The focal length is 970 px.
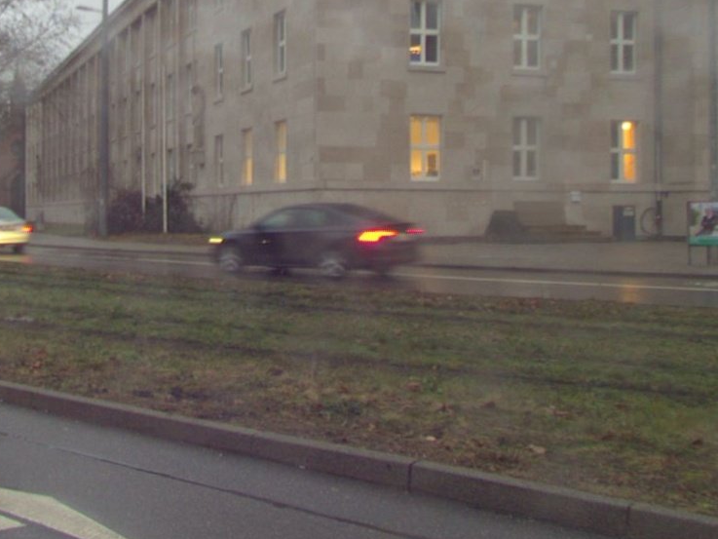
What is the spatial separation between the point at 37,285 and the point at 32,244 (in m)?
11.4

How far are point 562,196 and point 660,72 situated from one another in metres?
5.38

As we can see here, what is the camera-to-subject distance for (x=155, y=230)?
116 ft

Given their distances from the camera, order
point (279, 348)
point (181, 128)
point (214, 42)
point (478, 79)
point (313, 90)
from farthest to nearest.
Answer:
point (181, 128), point (214, 42), point (478, 79), point (313, 90), point (279, 348)

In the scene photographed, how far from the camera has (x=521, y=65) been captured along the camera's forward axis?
34.6 m

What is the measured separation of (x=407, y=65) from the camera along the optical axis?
99.8ft

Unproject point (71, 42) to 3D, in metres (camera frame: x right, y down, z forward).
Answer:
(-16.10, -12.48, 52.63)

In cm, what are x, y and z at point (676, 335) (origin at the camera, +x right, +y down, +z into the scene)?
(321, 64, 1120)

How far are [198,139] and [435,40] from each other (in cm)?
1059

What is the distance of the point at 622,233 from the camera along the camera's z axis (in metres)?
32.7

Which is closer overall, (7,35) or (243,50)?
(243,50)

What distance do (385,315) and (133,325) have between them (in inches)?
127

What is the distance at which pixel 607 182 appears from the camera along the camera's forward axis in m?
33.8

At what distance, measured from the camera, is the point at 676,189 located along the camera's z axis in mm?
34085

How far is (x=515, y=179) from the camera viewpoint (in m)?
32.7

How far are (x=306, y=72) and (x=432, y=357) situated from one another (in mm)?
21874

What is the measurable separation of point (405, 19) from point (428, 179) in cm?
484

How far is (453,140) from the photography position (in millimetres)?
31277

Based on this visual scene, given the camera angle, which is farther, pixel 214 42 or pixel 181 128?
pixel 181 128

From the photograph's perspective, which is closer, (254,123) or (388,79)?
(388,79)

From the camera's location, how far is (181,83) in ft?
141

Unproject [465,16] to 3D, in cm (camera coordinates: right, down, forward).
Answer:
(323, -769, 3129)

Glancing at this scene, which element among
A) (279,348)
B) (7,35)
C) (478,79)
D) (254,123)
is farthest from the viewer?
(7,35)
